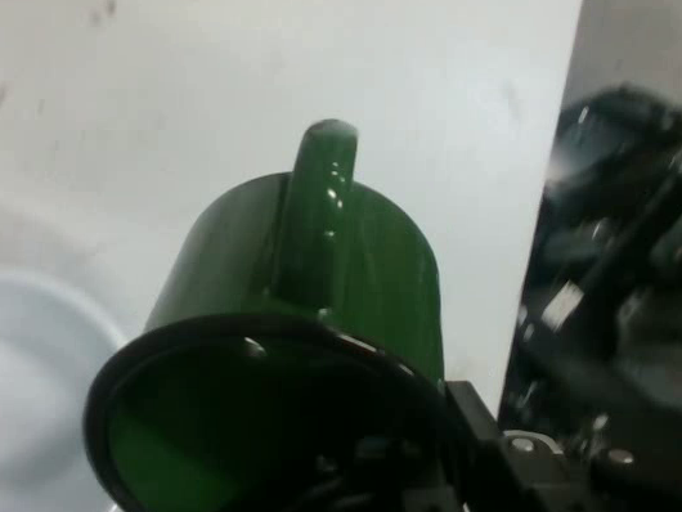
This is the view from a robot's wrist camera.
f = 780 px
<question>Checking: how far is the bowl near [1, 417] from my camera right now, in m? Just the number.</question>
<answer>0.418</answer>
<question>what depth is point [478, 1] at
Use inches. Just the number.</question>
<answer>20.1</answer>
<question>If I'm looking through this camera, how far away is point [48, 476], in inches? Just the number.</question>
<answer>16.5</answer>
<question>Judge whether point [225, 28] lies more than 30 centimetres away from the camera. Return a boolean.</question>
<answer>true</answer>
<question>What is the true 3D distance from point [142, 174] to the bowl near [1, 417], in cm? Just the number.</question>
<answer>15.6</answer>
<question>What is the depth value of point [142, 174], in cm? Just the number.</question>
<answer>45.9</answer>
